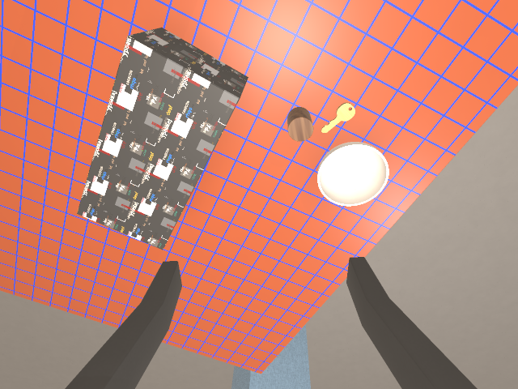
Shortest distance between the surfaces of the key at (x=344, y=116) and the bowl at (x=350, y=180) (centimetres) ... 2.0 cm
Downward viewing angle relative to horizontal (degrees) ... 58°
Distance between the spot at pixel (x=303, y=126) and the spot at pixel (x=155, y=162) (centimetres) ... 15.3 cm
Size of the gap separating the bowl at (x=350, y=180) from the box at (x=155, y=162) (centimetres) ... 11.5 cm
